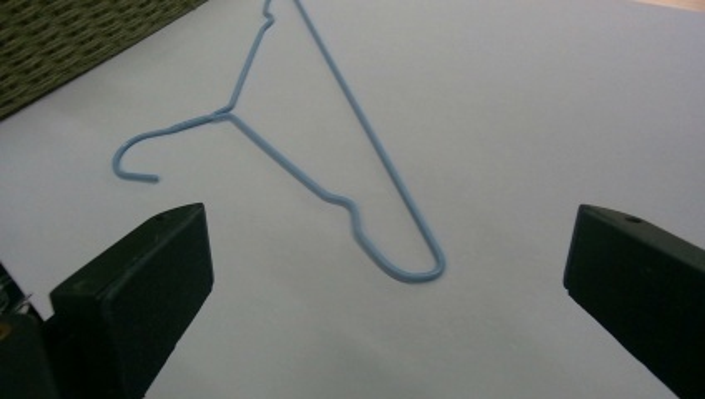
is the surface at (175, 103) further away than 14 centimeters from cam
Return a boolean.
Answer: True
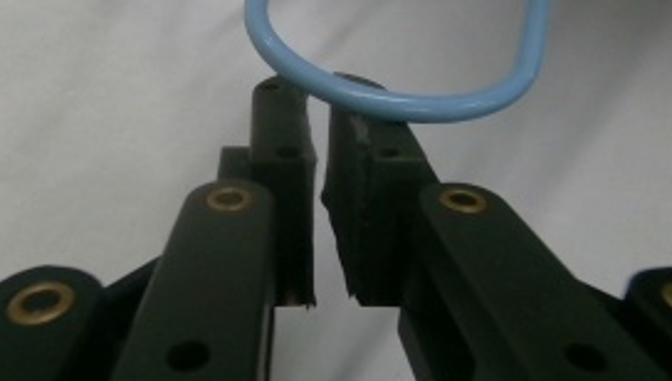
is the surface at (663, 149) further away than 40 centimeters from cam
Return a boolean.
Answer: False
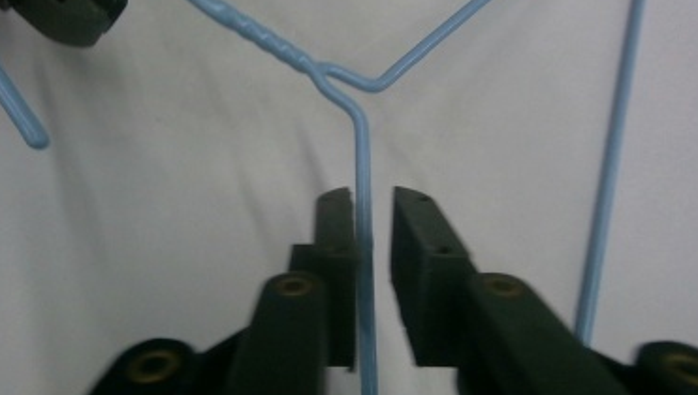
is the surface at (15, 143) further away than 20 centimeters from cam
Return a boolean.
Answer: False
